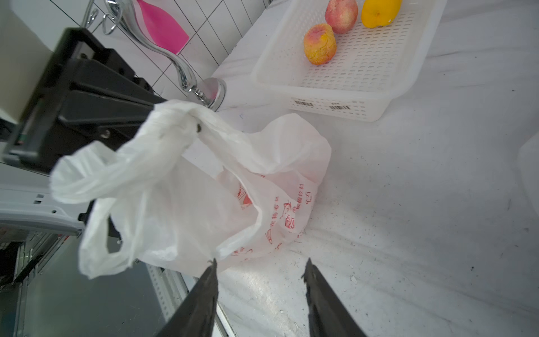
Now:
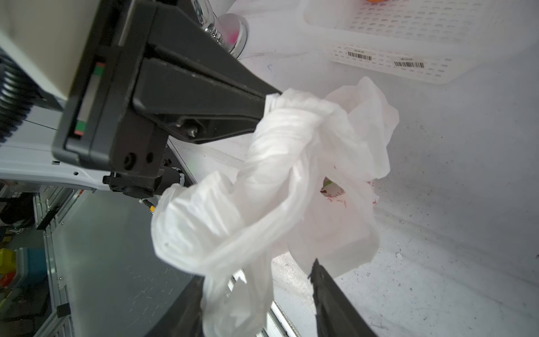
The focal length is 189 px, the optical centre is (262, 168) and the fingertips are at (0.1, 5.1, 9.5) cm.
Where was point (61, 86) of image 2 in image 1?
[13, 115]
